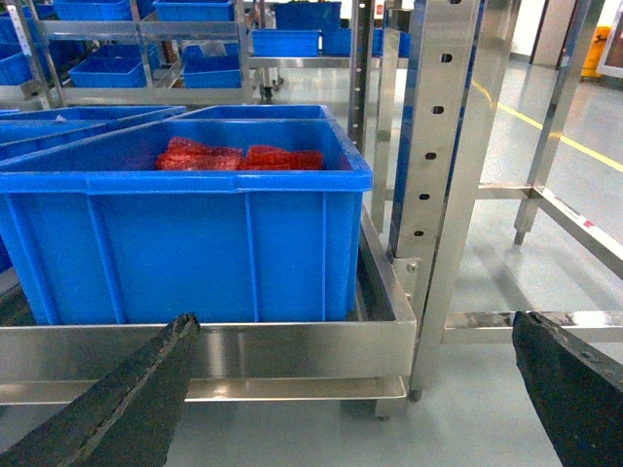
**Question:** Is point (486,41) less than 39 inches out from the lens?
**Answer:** Yes.

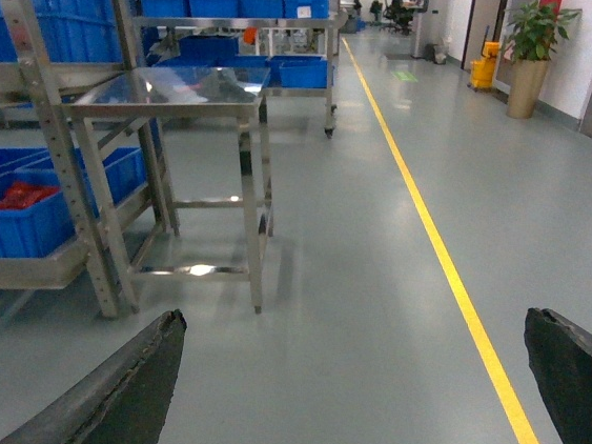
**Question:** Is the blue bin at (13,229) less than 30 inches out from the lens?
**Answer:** No.

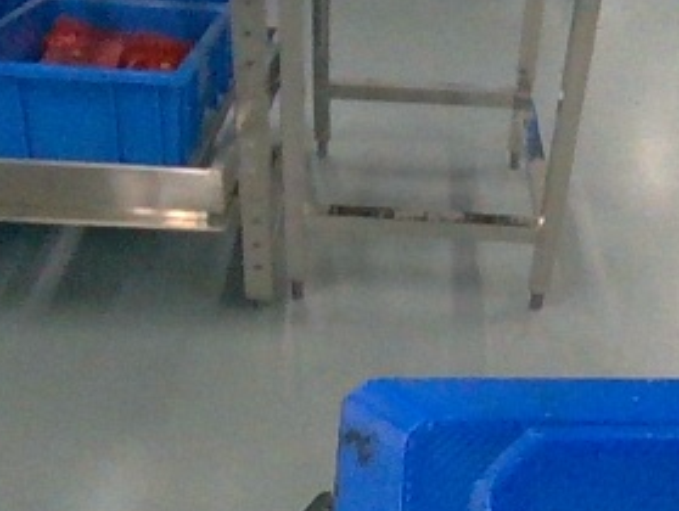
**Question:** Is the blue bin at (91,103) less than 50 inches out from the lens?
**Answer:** No.

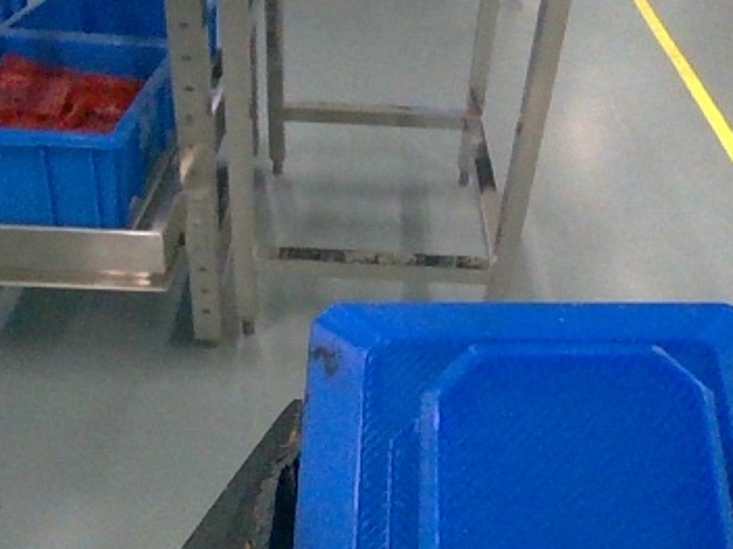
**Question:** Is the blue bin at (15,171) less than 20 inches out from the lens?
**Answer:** No.

